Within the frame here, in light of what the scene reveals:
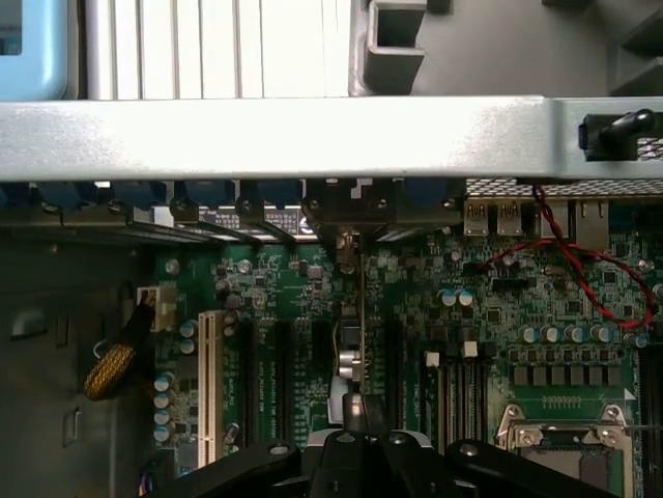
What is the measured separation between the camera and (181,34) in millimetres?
254

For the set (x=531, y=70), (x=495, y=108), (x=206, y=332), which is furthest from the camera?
(x=531, y=70)

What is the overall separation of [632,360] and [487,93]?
0.18 meters

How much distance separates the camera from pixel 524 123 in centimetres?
8.2

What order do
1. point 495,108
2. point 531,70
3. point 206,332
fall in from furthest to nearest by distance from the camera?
point 531,70 → point 206,332 → point 495,108

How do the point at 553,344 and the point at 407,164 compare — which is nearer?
the point at 407,164

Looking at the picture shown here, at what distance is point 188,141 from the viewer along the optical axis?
82 millimetres

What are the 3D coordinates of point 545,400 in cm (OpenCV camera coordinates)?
(12.1, 8.3, 22.8)

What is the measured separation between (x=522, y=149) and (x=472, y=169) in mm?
11

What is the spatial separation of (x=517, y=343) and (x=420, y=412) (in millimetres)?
68

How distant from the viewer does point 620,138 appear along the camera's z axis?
7.9 centimetres

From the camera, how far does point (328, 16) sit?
0.841 feet

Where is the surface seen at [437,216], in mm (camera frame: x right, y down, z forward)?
(33, -11, 124)

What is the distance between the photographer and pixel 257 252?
23.4 cm

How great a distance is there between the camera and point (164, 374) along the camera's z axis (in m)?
0.23

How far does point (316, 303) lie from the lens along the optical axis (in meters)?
0.23

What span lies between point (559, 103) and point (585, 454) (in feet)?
0.73

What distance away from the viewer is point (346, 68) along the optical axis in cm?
25.4

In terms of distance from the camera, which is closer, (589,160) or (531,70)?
(589,160)

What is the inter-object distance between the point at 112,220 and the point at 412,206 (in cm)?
9.3

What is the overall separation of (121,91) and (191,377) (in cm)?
18.0

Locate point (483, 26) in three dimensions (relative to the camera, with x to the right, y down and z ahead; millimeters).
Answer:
(93, -139, 247)

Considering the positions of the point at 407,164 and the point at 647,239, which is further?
the point at 647,239
